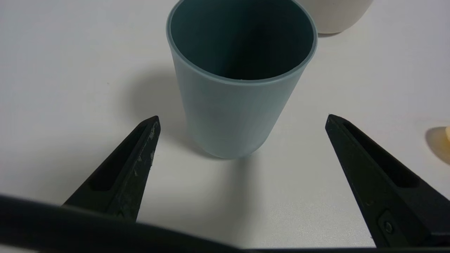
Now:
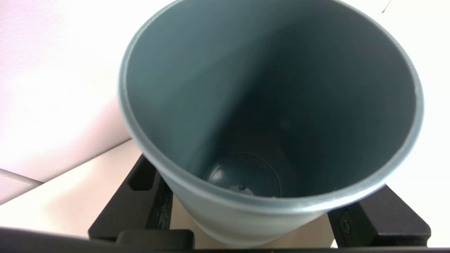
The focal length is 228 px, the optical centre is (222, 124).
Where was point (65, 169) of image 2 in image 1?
out of view
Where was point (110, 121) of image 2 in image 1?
out of view
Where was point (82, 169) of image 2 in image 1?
out of view
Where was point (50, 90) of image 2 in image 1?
out of view
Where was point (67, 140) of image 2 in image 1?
out of view
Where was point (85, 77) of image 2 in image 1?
out of view
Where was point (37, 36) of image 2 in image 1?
out of view
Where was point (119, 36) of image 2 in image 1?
out of view
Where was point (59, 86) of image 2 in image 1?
out of view
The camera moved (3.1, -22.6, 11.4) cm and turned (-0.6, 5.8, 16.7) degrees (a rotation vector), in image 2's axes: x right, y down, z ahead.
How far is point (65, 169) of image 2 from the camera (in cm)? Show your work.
In image 1: out of view, so can't triangulate
Estimated depth ≈ 19.5 cm
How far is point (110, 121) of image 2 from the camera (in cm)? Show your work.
In image 1: out of view, so can't triangulate
Estimated depth ≈ 17.9 cm
